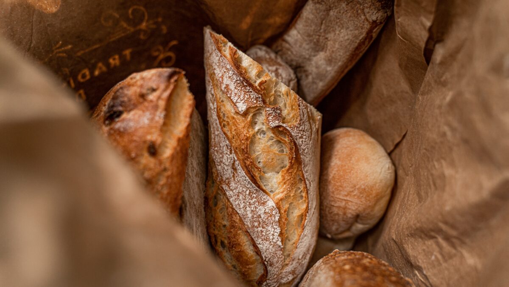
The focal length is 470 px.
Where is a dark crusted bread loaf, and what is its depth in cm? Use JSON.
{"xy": [159, 139], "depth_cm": 27.0}
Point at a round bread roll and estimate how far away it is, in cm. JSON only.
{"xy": [353, 272], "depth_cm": 30.3}
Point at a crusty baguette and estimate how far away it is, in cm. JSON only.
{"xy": [259, 169], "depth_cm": 34.0}
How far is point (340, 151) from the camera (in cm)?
39.5
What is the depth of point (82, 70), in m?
0.386
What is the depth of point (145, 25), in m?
0.397
